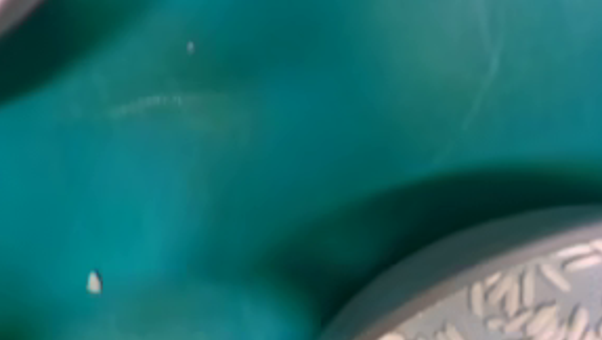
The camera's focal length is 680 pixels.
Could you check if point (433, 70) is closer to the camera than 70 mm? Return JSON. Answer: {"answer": false}
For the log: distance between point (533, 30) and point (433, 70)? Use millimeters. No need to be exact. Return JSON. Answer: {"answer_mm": 16}
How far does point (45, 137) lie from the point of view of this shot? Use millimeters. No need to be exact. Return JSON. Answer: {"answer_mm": 120}
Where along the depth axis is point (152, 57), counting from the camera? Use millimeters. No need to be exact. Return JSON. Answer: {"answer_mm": 118}
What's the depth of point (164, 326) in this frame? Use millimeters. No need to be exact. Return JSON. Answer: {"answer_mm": 126}
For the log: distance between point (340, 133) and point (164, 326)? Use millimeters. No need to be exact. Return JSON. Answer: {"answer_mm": 49}
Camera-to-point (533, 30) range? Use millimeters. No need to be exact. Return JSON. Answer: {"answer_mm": 119}
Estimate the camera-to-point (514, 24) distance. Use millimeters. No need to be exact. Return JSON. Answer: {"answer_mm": 119}
